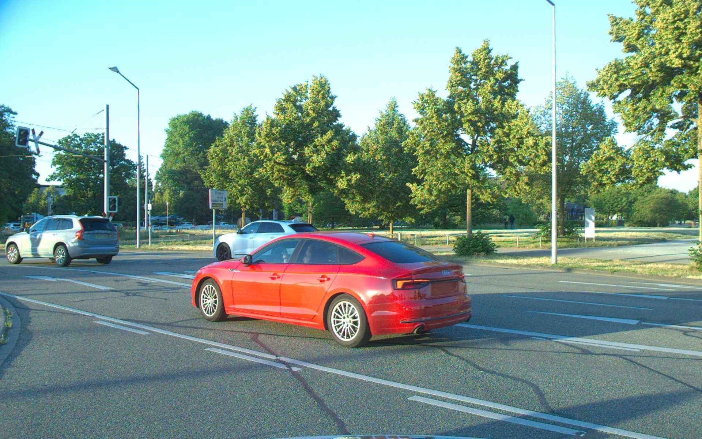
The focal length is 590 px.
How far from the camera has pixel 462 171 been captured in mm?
25543

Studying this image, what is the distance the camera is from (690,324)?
9438mm

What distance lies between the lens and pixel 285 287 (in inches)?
317

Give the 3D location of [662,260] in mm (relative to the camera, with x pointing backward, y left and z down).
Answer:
(-23337, -12095, 1668)

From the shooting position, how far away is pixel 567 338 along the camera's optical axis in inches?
323

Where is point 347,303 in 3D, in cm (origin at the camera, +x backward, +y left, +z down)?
(-739, 12, 105)

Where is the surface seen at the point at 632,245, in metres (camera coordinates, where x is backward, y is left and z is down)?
(-31.98, -14.95, 1.53)

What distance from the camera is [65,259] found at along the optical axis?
812 inches

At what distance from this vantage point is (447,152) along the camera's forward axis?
26.2m

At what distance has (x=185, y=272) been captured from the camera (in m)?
18.7

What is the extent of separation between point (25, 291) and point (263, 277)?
768 cm

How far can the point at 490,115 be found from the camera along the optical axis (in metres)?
25.8

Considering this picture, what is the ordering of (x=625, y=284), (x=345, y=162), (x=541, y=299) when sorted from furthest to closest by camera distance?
(x=345, y=162) > (x=625, y=284) > (x=541, y=299)

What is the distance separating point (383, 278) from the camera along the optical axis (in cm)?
707

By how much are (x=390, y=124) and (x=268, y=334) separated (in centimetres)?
3313

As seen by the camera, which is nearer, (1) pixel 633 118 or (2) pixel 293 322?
(2) pixel 293 322

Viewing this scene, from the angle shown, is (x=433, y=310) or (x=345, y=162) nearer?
(x=433, y=310)

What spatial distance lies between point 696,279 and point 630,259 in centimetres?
671

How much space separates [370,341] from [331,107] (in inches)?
1074

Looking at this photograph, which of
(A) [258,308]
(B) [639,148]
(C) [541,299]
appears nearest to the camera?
(A) [258,308]

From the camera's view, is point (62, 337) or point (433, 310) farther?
point (62, 337)

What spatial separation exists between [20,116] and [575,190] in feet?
176

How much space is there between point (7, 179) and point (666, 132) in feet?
182
